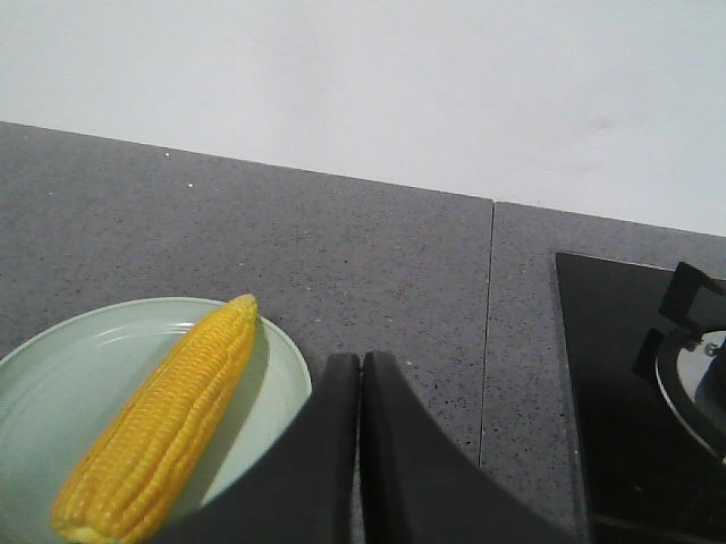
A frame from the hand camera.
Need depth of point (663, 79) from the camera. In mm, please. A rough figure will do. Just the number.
549
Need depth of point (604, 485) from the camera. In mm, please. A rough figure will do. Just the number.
329
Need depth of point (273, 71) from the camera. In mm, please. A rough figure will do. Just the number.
629
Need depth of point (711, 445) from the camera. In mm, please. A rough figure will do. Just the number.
355
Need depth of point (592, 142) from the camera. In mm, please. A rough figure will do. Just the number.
598
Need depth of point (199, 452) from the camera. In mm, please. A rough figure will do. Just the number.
298
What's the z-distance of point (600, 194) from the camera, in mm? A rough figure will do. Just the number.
627
